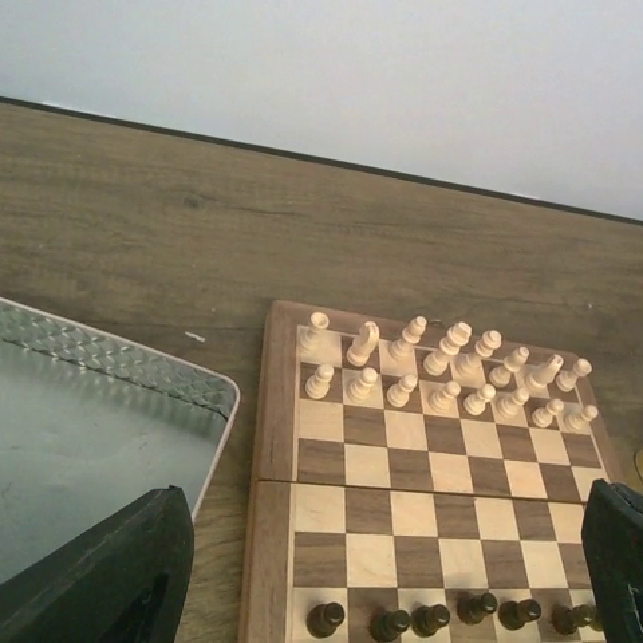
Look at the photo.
I need to know whether the board at column 387, row 508 is less than 30 centimeters from the hand's fingertips.
=> yes
How much reach is still needed along the approach axis to get level with the shallow metal tin at column 75, row 418 (cm)? No need to be exact. Leave out the unit.
=> 19
What left-right shift would put the TCP in line with the shallow metal tin at column 75, row 418 (cm)? No need to be exact.
=> left: 19
